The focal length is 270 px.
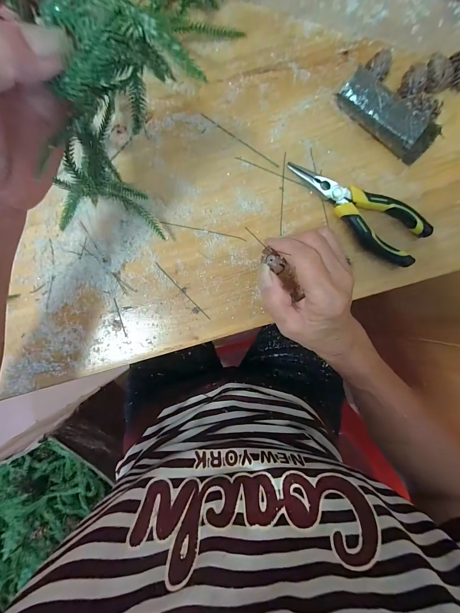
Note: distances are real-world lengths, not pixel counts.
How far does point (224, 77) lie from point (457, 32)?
0.25 metres

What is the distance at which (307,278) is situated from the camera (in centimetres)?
20.9

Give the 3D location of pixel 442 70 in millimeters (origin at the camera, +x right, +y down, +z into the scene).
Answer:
(213, -236, 267)

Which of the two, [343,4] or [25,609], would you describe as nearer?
[25,609]

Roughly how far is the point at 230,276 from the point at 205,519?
212 mm

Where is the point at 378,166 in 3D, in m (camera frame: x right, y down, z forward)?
(0.161, -0.152, 0.290)

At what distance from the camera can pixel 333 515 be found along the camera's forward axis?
8.42 inches

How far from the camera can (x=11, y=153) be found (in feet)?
0.49

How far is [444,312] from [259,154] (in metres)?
0.53

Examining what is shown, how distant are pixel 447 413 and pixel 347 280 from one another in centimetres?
60.9

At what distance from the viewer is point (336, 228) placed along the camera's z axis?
0.29 meters

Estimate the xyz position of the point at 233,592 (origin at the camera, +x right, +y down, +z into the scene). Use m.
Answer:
(0.002, 0.178, 0.166)

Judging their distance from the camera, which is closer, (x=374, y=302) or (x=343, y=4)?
(x=343, y=4)

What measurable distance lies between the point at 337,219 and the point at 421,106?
13.8 centimetres

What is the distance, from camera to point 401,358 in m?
0.67

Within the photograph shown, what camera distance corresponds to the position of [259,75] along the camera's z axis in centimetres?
28.7

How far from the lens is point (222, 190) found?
0.29 metres

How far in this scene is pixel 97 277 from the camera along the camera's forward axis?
283 mm

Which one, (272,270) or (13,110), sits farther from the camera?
(272,270)

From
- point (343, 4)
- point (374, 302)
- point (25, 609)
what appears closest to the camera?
point (25, 609)

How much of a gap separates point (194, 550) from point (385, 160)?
39.2 cm

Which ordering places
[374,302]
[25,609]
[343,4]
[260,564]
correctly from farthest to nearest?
1. [374,302]
2. [343,4]
3. [260,564]
4. [25,609]

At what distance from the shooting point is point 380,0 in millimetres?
281
